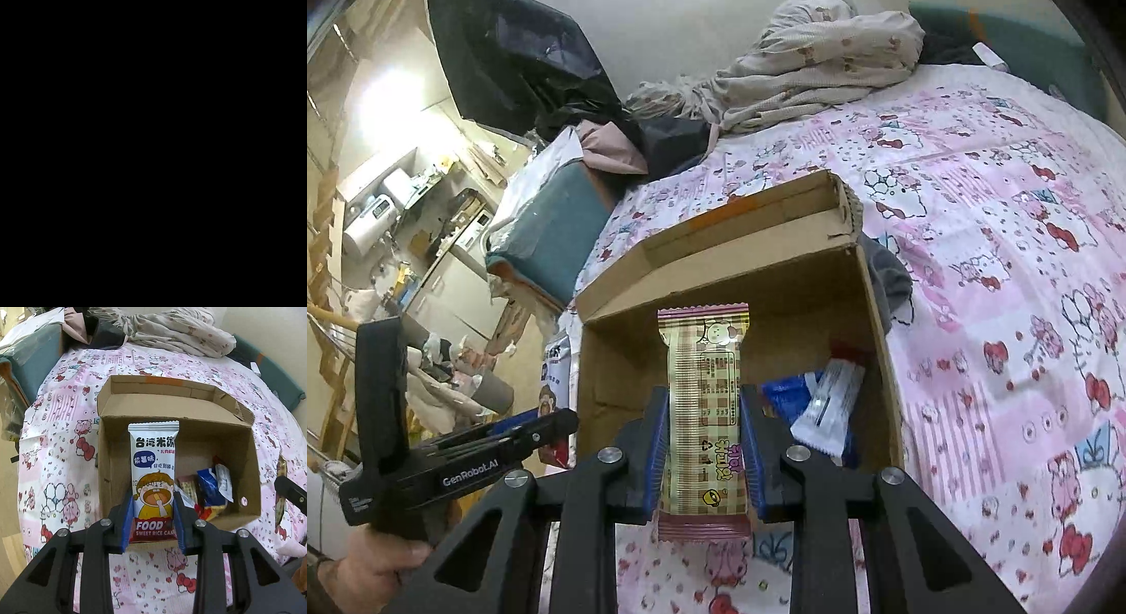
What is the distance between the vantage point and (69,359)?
47.3 centimetres

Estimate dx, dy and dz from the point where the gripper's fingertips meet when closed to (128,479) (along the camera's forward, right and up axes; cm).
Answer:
(14.4, -4.7, -0.3)

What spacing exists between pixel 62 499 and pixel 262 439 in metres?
0.632

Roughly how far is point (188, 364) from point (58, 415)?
2.013 feet

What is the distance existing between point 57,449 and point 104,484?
0.631 feet

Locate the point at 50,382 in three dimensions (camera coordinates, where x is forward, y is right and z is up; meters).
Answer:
(0.372, -0.372, 0.283)

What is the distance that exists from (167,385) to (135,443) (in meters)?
0.284

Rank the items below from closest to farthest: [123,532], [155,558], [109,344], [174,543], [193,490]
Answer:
[123,532] < [174,543] < [155,558] < [193,490] < [109,344]

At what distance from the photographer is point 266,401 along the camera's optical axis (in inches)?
23.85

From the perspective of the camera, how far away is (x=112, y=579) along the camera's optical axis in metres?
0.197

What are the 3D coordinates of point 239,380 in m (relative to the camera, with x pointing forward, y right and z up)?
(0.649, 0.507, 0.468)

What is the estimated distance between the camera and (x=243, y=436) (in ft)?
0.868

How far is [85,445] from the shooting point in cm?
30.8

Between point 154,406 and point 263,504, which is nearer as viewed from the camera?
point 154,406

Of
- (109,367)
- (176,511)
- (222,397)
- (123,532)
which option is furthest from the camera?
(109,367)

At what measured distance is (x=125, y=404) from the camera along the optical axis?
0.787ft

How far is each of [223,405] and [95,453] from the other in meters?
0.338

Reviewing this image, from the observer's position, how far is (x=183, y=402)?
28.8cm

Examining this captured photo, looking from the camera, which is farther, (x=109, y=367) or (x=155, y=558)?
(x=109, y=367)

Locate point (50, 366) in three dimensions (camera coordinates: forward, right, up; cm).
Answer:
(40.3, -43.7, 39.8)

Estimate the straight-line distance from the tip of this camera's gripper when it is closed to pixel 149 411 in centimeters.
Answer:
13.6

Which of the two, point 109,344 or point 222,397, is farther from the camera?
point 109,344

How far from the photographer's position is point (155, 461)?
0.116 metres

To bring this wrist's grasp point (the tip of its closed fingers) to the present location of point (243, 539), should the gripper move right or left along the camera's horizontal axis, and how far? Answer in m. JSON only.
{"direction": "right", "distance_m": 0.049}

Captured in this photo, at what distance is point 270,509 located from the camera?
0.992 ft

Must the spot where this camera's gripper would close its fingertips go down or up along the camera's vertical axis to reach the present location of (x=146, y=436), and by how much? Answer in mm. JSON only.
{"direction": "up", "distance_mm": 53}

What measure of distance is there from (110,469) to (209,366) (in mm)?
764
